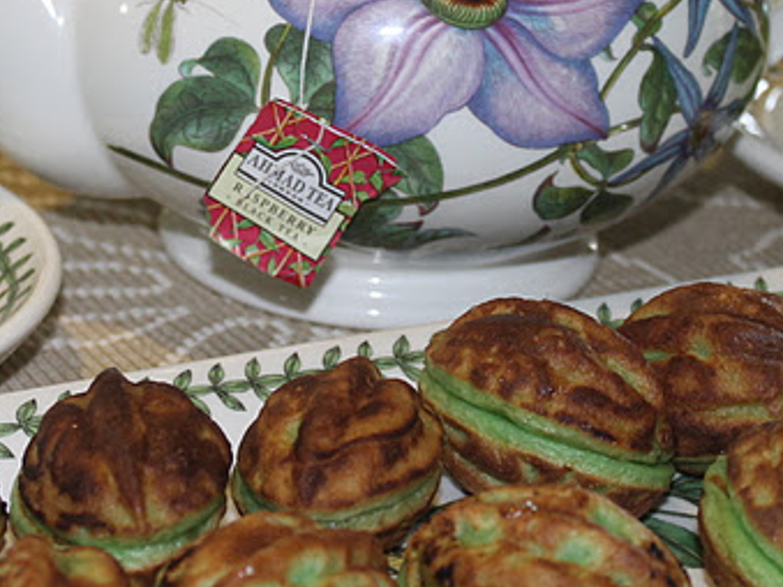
**How wide is the tea bag tag at (292,190), for grasping purposes?**
1.2 inches

